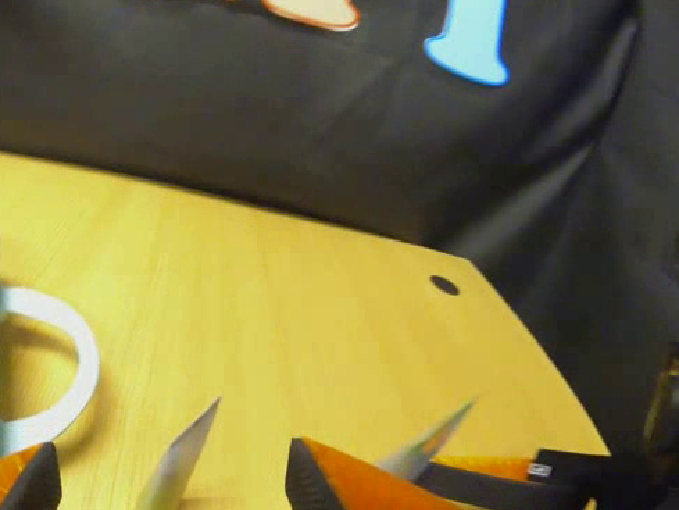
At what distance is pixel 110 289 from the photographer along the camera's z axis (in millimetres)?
380

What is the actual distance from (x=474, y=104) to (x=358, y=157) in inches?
9.26

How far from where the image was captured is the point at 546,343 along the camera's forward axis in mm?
1108

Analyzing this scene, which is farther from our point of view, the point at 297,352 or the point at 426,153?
the point at 426,153

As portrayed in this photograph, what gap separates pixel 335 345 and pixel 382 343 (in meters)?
0.066

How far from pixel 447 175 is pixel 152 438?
0.661 meters

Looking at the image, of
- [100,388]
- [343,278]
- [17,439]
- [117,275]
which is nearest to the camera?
[17,439]

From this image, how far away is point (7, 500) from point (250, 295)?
40.4cm

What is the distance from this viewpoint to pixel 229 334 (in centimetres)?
39.9

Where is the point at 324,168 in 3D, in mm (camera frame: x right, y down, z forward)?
(-19, -152, 689)

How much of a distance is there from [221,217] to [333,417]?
38.2cm

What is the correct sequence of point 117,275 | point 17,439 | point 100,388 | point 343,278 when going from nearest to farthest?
point 17,439, point 100,388, point 117,275, point 343,278

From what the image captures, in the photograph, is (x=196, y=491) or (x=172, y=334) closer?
(x=196, y=491)

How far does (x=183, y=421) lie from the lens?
0.934 feet

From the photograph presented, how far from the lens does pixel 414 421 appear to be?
39.3cm

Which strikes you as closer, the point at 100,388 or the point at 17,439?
the point at 17,439

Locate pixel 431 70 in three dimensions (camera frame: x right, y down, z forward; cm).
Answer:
(16.8, -32.1, 64.6)

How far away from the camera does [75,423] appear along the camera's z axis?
0.238 metres

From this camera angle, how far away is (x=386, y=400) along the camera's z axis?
0.406 m

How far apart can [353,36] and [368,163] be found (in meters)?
0.225

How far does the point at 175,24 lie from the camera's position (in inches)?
20.04

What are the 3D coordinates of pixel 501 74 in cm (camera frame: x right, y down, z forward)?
(30.9, -34.0, 68.3)

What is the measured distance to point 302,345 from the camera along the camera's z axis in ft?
1.408
